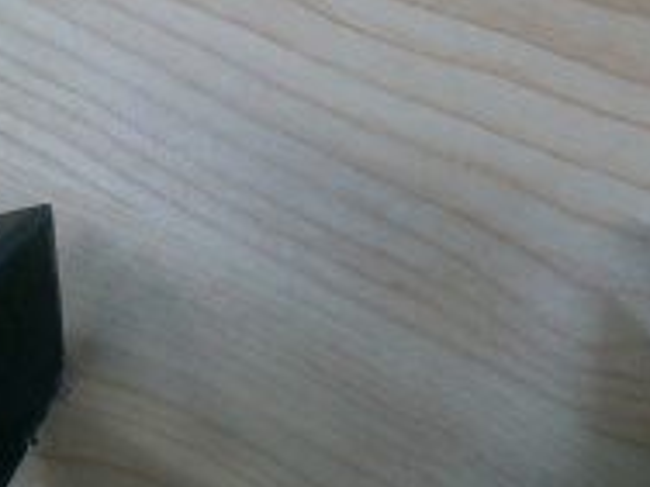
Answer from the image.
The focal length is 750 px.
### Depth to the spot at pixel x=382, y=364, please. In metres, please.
0.102 metres

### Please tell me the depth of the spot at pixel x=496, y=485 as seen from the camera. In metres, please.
0.096 metres

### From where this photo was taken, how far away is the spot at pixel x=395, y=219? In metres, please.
0.112 metres

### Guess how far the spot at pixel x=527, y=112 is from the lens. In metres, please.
0.120 metres

